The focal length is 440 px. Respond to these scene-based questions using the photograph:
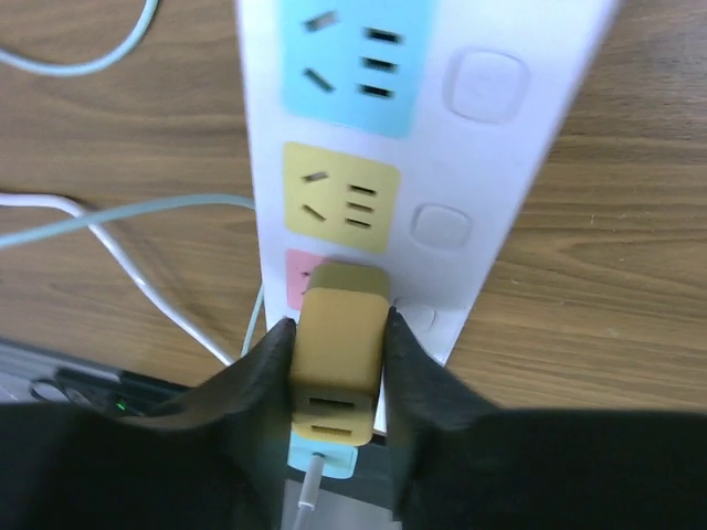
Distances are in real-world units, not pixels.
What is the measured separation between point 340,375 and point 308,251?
0.042 meters

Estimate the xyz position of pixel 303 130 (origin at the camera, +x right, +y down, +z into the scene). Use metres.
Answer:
(-0.013, -0.034, 0.108)

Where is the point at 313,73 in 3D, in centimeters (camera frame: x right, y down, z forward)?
(-1.0, -4.4, 9.7)

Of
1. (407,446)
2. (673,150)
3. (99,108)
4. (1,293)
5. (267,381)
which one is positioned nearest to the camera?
(407,446)

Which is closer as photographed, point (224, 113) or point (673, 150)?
point (673, 150)

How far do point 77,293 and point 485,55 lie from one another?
30.3 cm

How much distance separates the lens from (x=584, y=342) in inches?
6.84

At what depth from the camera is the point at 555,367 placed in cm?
18.9

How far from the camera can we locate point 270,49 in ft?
0.314

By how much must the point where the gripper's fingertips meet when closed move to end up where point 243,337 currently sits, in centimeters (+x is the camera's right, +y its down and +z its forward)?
(-6.2, 2.2, 11.2)

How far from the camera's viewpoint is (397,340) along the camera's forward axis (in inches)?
4.47

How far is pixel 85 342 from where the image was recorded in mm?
353

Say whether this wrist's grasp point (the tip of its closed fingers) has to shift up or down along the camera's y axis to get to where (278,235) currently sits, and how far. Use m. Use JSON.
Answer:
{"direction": "up", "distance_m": 0.029}

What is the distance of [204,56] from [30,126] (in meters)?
0.108

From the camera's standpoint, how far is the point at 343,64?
0.094 metres

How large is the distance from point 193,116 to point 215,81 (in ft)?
0.063

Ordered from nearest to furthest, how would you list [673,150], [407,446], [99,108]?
[407,446]
[673,150]
[99,108]

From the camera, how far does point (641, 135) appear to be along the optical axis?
0.377 feet

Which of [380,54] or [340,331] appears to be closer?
[380,54]

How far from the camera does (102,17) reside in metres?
0.142

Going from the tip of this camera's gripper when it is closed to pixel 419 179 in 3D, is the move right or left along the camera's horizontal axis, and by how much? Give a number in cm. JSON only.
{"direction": "right", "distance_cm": 2.1}

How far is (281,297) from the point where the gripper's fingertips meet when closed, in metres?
0.025

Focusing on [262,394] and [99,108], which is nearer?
[262,394]

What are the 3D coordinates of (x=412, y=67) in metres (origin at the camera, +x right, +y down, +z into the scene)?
(0.012, -0.042, 0.090)

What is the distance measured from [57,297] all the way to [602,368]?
342 mm

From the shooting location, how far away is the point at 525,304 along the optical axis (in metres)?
0.170

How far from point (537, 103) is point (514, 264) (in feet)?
0.263
